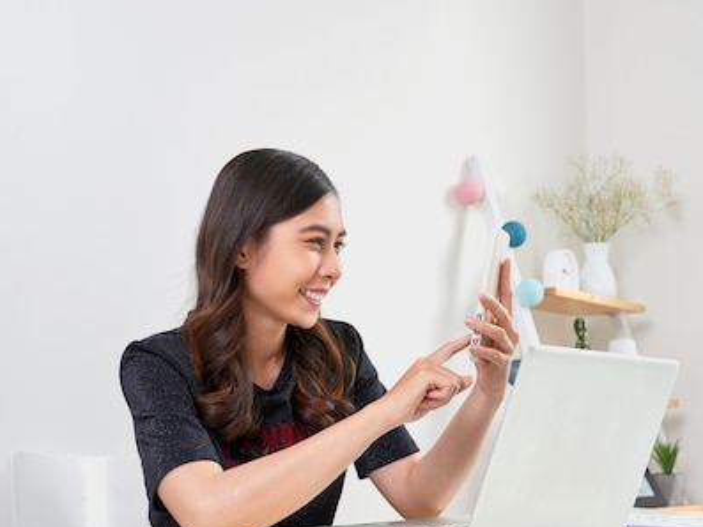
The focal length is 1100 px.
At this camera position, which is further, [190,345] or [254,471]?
[190,345]

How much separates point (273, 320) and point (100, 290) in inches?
20.1

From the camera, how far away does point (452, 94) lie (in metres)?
2.98

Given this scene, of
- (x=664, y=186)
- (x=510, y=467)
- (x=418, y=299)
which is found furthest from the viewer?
(x=664, y=186)

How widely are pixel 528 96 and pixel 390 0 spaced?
683mm

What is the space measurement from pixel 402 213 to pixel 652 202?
38.8 inches

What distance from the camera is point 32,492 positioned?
1.81m

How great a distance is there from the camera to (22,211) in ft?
6.37

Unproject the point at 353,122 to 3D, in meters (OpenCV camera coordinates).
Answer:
(0.00, -0.34, 2.64)

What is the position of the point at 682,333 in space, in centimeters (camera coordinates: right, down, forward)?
(98, 21, 325)

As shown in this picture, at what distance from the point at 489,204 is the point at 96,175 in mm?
1193

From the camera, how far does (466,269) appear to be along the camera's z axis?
293 centimetres

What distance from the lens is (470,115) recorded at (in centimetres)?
303

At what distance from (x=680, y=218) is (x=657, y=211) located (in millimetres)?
76

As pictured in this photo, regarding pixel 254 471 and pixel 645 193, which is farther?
pixel 645 193

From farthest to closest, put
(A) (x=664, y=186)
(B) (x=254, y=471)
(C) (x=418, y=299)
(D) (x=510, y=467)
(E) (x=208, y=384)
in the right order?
(A) (x=664, y=186) → (C) (x=418, y=299) → (E) (x=208, y=384) → (B) (x=254, y=471) → (D) (x=510, y=467)

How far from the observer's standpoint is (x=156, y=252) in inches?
84.9

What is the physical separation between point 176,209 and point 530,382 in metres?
1.31

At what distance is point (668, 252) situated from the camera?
3.31 metres

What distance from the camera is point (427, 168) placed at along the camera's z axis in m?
2.85

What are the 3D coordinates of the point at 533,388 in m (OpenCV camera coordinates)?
(0.17, 0.12, 1.03)

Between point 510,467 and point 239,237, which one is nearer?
point 510,467

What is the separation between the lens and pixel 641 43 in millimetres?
3460
